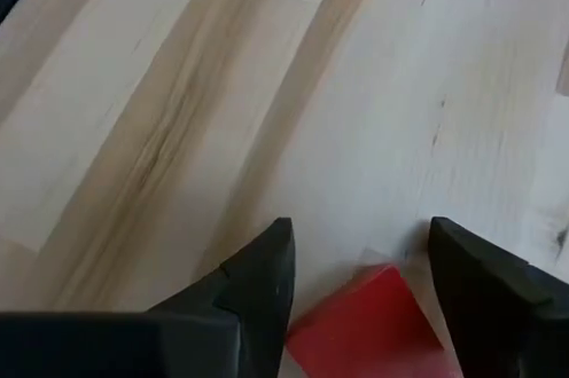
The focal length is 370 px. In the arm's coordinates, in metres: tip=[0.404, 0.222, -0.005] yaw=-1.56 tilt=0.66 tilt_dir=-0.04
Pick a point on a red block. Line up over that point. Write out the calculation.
Red block: pixel (369, 321)
Going straight down, the gripper lands at: (360, 237)
Gap right in the picture ≈ 0.001 m
Gap up in the picture ≈ -0.023 m
Picture right, in the arm's axes = (cos(yaw), sin(yaw)) = (cos(-1.56), sin(-1.56)) = (0.011, -1.000)
Picture up, in the arm's axes = (-sin(yaw), cos(yaw)) = (1.000, 0.011)
Move = gap right × picture right + gap up × picture up = 0.001 × (0.011, -1.000) + (-0.023) × (1.000, 0.011) = (-0.023, -0.001) m
New position = tip + move = (0.404, 0.222) + (-0.023, -0.001) = (0.381, 0.221) m
Length of the move = √((-0.023)² + (-0.001)²) = 0.023 m
Lined up to begin with (within 0.02 m)? 0.023 ≥ 0.02, so no
